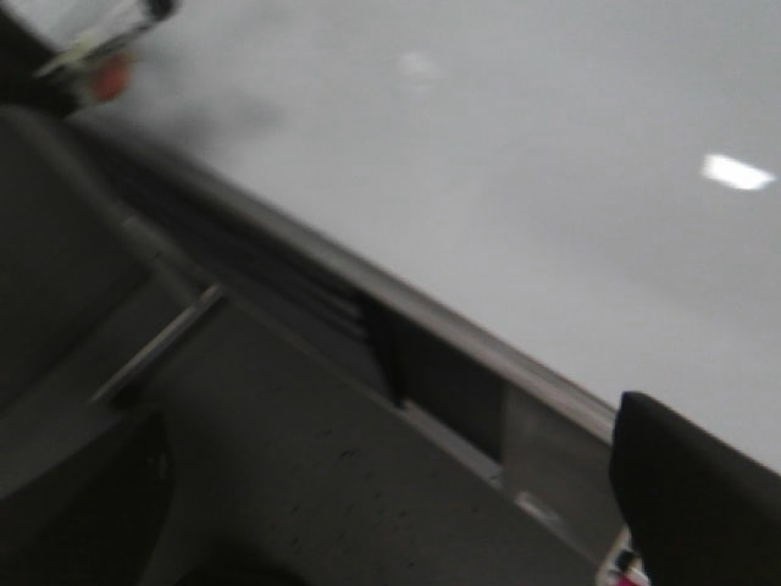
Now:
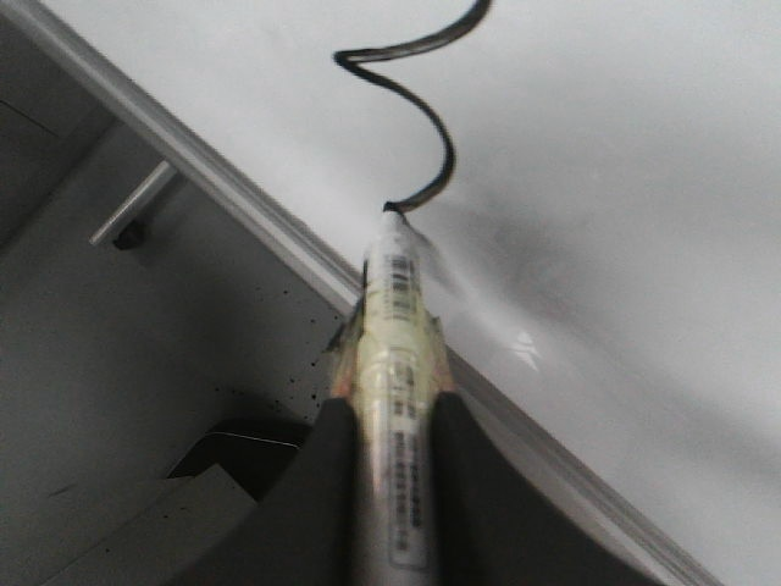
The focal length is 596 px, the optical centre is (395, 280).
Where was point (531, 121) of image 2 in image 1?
[423, 147]
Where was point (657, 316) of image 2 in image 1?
[483, 222]
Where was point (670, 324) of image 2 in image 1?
[489, 223]
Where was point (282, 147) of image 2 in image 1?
[309, 191]
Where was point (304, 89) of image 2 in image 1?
[323, 158]
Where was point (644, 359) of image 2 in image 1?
[483, 246]
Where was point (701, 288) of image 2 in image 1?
[495, 201]
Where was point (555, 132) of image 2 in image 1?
[432, 149]
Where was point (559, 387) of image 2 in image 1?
[453, 281]
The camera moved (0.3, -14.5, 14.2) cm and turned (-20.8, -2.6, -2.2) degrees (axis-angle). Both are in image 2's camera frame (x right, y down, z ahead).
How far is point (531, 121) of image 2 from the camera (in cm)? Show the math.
In image 1: (423, 147)
Lens distortion: small
Without the rotation = (423, 147) rotated by (20.8, 2.6, 2.2) degrees = (468, -112)
Disparity in y = -112 − 121 = -233 px
Pixels from centre = -112 − 280 = -392 px
Depth = (focal length × move down − pixels from centre × move ahead) / disparity = (596 × (-14.5) − (-392) × 14.2) / (-233) = (-8642 − (-5566.4)) / (-233) = -3075.6 / (-233) = 13.2 cm
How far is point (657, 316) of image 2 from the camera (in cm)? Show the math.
In image 1: (483, 222)
Lens distortion: small
Without the rotation = (483, 222) rotated by (20.8, 2.6, 2.2) degrees = (529, -12)
Disparity in y = -12 − 316 = -328 px
Pixels from centre = -12 − 280 = -292 px
Depth = (focal length × move down − pixels from centre × move ahead) / disparity = (596 × (-14.5) − (-292) × 14.2) / (-328) = (-8642 − (-4146.4)) / (-328) = -4495.6 / (-328) = 13.7 cm
